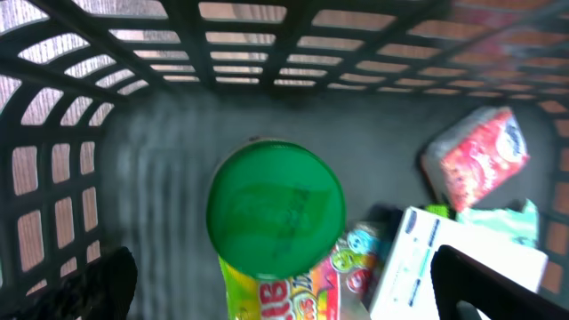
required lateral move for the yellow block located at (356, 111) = Yellow block not found.
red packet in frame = Y.
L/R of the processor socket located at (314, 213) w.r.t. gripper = Not in this picture.
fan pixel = No fan in this image.
